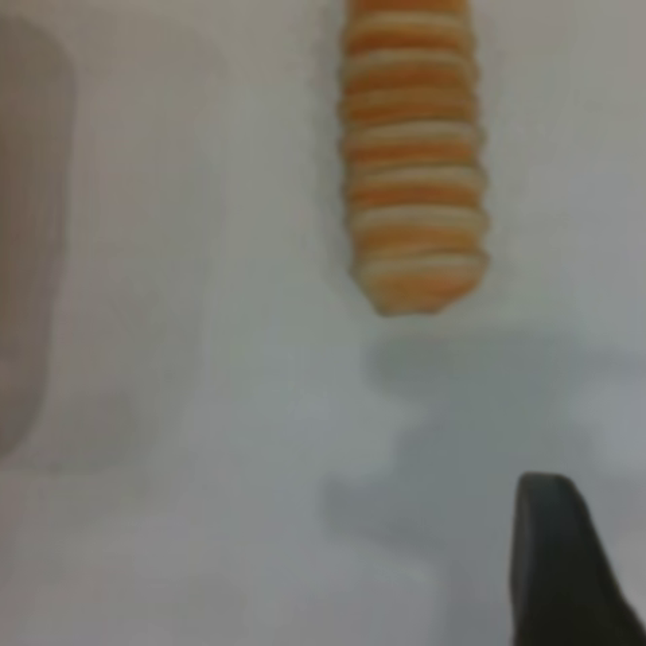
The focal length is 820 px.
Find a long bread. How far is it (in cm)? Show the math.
Location: (411, 162)
Edges: (344, 159), (478, 151)
Size in the image = √((478 - 344)² + (159 - 151)²) = 134 px
Physical size ≈ 5.7 cm
Depth = focal length × physical size / size in the image = 820 × 5.7 / 134 = 34.9 cm
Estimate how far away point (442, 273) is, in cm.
34.0
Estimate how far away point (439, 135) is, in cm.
34.1
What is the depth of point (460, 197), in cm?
34.0
